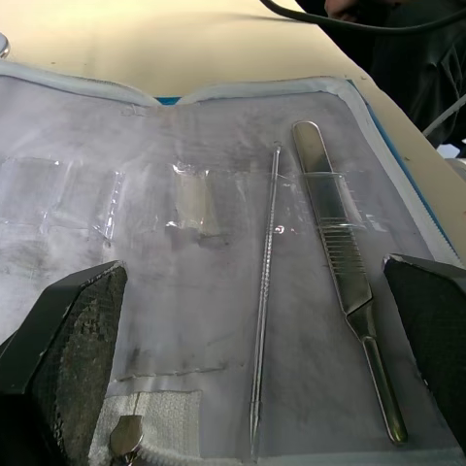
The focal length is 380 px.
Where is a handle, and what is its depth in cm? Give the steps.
Location: (397, 432)
Edges: (368, 337), (401, 444)
Size in pixels = sqrt((401 - 368)^2 + (444 - 337)^2) = 112 px
Real size: about 2.2 cm
Distance = focal length * real size / size in pixels = 380 * 2.2 / 112 = 7.5 cm
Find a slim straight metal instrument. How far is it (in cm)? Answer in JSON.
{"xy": [353, 291], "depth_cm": 9.6}
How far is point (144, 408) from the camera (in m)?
0.077
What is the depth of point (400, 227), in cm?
11.0
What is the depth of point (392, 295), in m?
0.094
